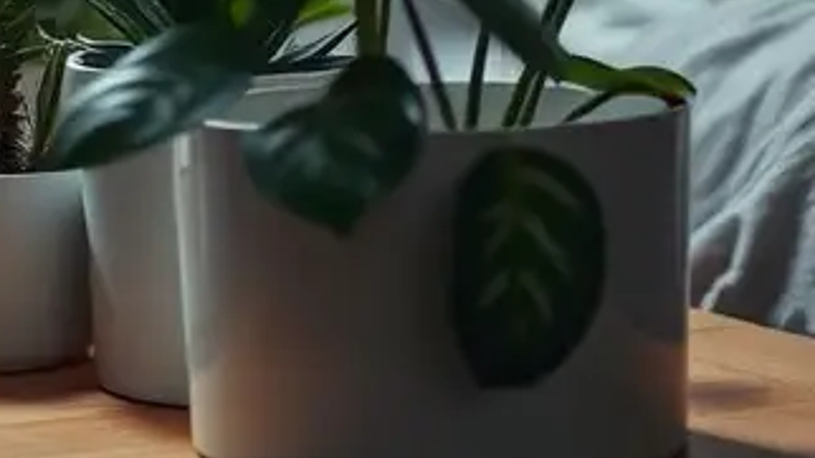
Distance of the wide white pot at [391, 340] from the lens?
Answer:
1.675 m
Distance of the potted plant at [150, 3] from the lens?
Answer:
1.864 m
